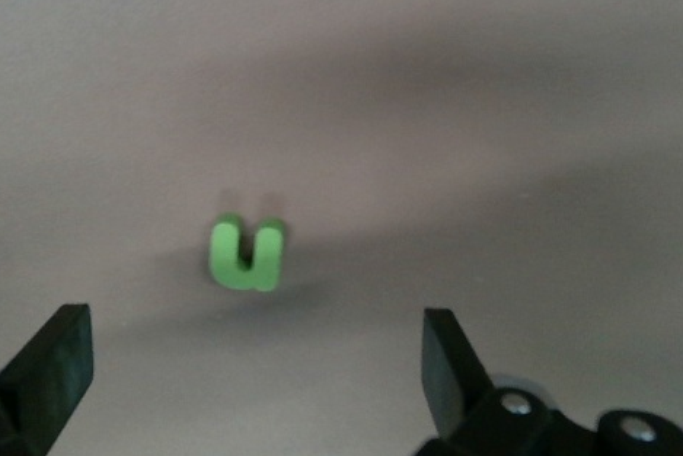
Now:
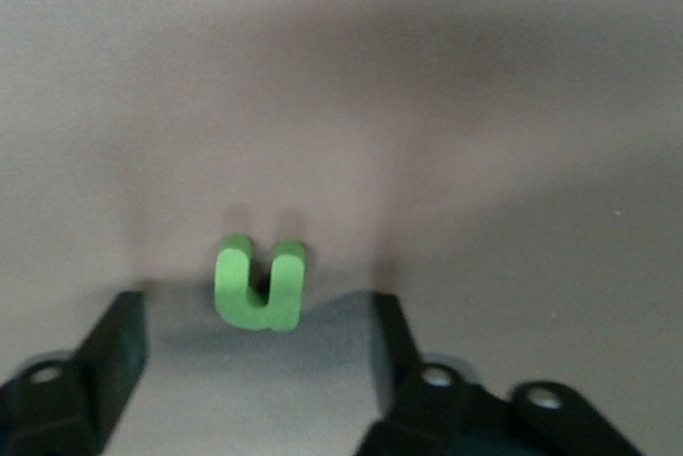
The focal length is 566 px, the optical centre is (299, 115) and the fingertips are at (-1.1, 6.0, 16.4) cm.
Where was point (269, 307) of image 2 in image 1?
[254, 271]
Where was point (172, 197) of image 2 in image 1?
[177, 183]
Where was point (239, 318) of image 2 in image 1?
[229, 280]
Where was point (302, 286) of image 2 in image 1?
[280, 254]
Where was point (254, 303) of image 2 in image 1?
[241, 268]
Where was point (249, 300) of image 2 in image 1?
[238, 266]
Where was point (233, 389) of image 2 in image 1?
[223, 341]
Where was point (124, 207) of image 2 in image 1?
[138, 191]
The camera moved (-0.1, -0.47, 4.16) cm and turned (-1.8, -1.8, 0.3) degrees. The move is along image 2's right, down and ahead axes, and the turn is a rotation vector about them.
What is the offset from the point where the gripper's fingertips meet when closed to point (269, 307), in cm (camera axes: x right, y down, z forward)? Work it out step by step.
Same point in image 1: (254, 271)
Lens distortion: small
With the camera's turn undone = (254, 271) rotated by (1.8, 1.8, -0.3) degrees = (273, 252)
Shift in y = 252 - 307 = -55 px
Pixels from centre = 252 - 115 = 137 px
Depth = (focal length × move down - pixels from centre × move ahead) / shift = (566 × (-0.47) - 137 × 4.16) / (-55) = (-266.02 - 569.92) / (-55) = -835.94 / (-55) = 15.2 cm
Right of the camera = (x - centre x) × depth / focal length = (269 - 299) × 15.2 / 566 = -0.8 cm
Down from the camera = (y - centre y) × depth / focal length = (307 - 115) × 15.2 / 566 = 5.2 cm
From the fingertips = (right, down, depth) - fingertips = (-0.8, 5.2, 15.2) - (-1.1, 6.0, 16.4) = (0.3, -0.8, -1.2) cm
Would the fingertips close on that exact spot? yes
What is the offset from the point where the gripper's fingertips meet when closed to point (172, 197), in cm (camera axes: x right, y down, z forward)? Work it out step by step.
Same point in image 1: (177, 183)
Lens distortion: small
With the camera's turn undone = (177, 183) rotated by (1.8, 1.8, -0.3) degrees = (196, 165)
Shift in y = 165 - 197 = -32 px
Pixels from centre = 165 - 115 = 50 px
Depth = (focal length × move down - pixels from centre × move ahead) / shift = (566 × (-0.47) - 50 × 4.16) / (-32) = (-266.02 - 208) / (-32) = -474.02 / (-32) = 14.8 cm
Right of the camera = (x - centre x) × depth / focal length = (172 - 299) × 14.8 / 566 = -3.3 cm
Down from the camera = (y - centre y) × depth / focal length = (197 - 115) × 14.8 / 566 = 2.1 cm
From the fingertips = (right, down, depth) - fingertips = (-3.3, 2.1, 14.8) - (-1.1, 6.0, 16.4) = (-2.2, -3.9, -1.6) cm
Would the fingertips close on that exact spot? no
